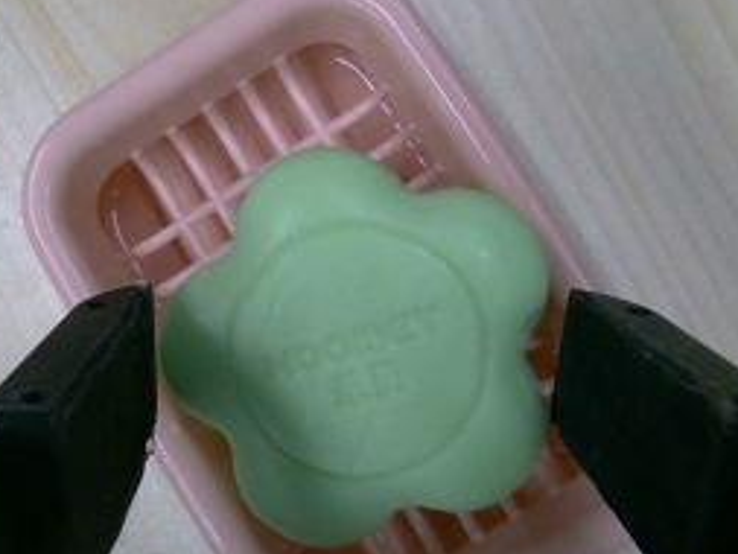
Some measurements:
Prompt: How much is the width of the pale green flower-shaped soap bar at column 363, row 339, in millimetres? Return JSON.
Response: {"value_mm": 55}

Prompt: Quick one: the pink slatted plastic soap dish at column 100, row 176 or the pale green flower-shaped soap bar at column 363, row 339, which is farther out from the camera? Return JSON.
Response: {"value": "pink slatted plastic soap dish"}

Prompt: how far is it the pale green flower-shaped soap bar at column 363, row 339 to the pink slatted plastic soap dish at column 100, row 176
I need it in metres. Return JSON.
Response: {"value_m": 0.064}

